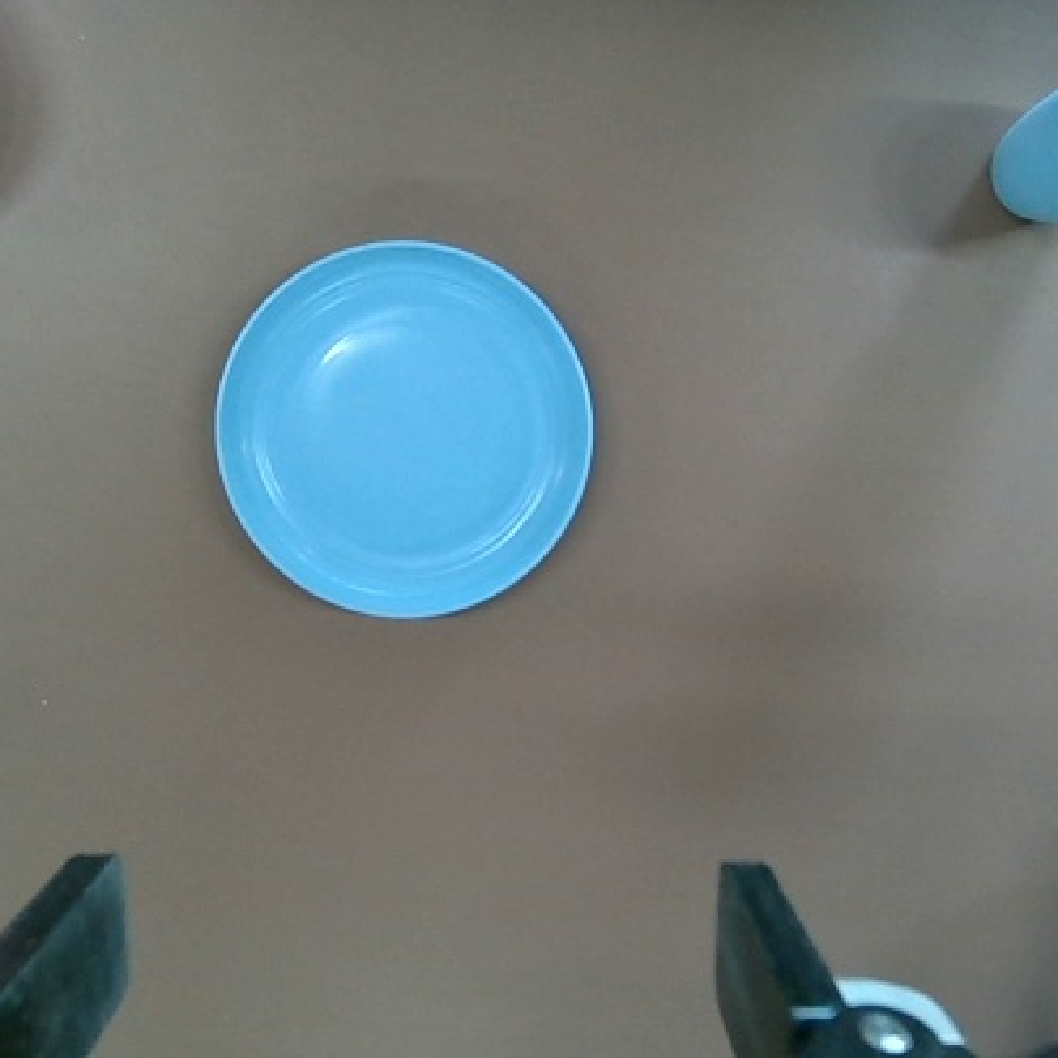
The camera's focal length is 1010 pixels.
Is the breadth of the blue plate smaller than 100mm? True or false? Answer: False
The blue plate — depth? Tell me briefly. Answer: 552mm or so.
